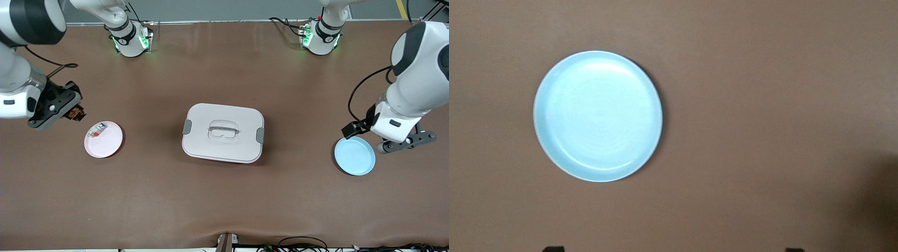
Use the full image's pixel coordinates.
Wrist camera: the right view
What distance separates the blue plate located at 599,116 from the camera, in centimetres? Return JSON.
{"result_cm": 53.1}

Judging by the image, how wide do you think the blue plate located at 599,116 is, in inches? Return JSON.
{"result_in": 7.4}

